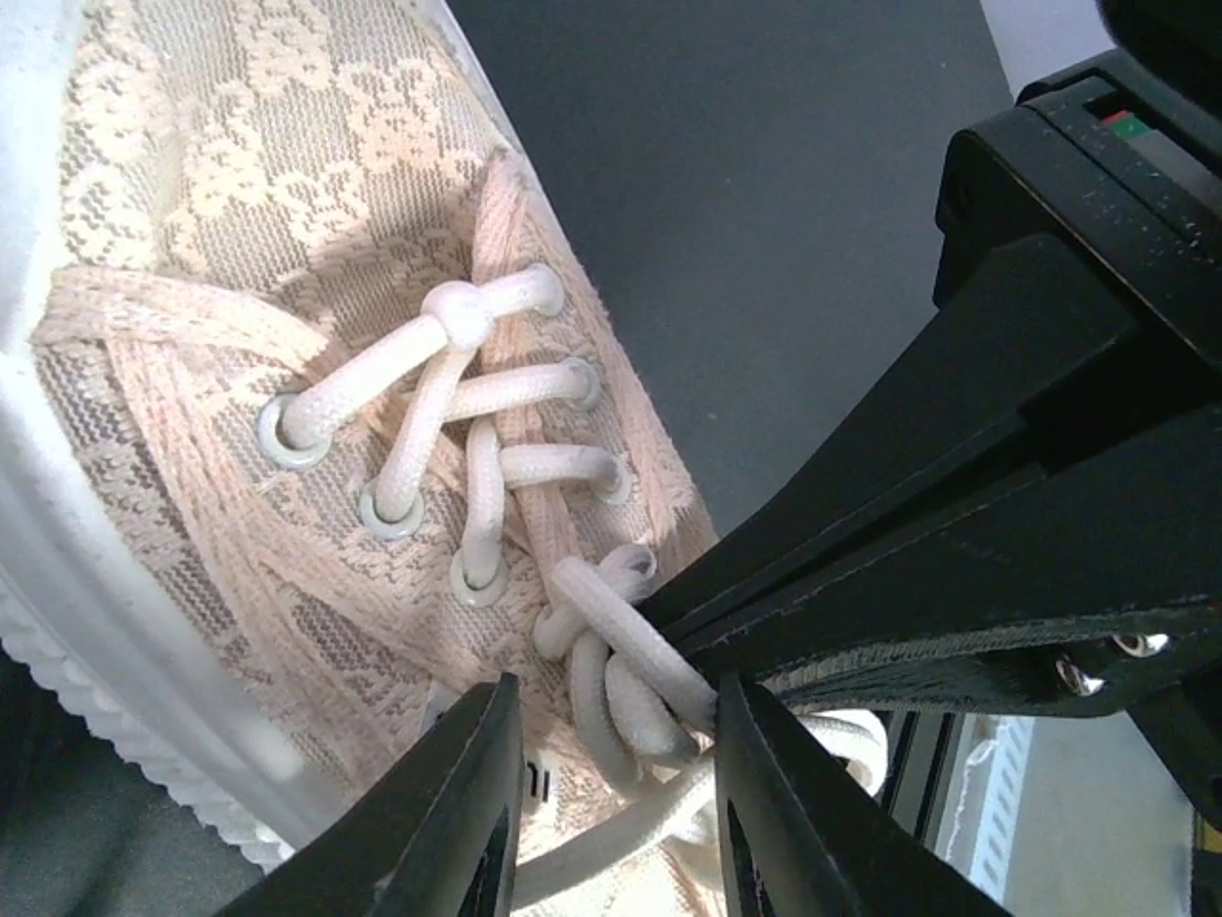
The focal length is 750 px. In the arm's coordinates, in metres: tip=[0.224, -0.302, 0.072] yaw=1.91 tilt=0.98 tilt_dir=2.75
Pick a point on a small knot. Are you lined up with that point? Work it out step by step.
Small knot: at (455, 300)
Spot straight below the gripper: (569, 718)
Error right in the image ~ -0.022 m
Error up in the image ~ 0.054 m
Image right, in the arm's axes = (cos(yaw), sin(yaw)) = (cos(1.91), sin(1.91)) = (-0.333, 0.943)
Image up, in the arm's axes = (-sin(yaw), cos(yaw)) = (-0.943, -0.333)
Move = error right * image right + error up * image up = -0.022 * (-0.333, 0.943) + 0.054 * (-0.943, -0.333) = (-0.044, -0.039) m
New position = tip + move = (0.224, -0.302) + (-0.044, -0.039) = (0.180, -0.341) m
Length of the move = sqrt((-0.044)**2 + (-0.039)**2) = 0.059 m
Lined up (within 0.02 m)? 0.059 >= 0.02, so no
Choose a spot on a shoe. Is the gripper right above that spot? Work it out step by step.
Shoe: at (340, 469)
Spot straight below the gripper: (569, 718)
Error right in the image ~ -0.031 m
Error up in the image ~ 0.031 m
Image right, in the arm's axes = (cos(yaw), sin(yaw)) = (cos(1.91), sin(1.91)) = (-0.333, 0.943)
Image up, in the arm's axes = (-sin(yaw), cos(yaw)) = (-0.943, -0.333)
Move = error right * image right + error up * image up = -0.031 * (-0.333, 0.943) + 0.031 * (-0.943, -0.333) = (-0.019, -0.040) m
New position = tip + move = (0.224, -0.302) + (-0.019, -0.040) = (0.205, -0.342) m
Length of the move = sqrt((-0.019)**2 + (-0.040)**2) = 0.044 m
Lined up (within 0.02 m)? 0.044 >= 0.02, so no
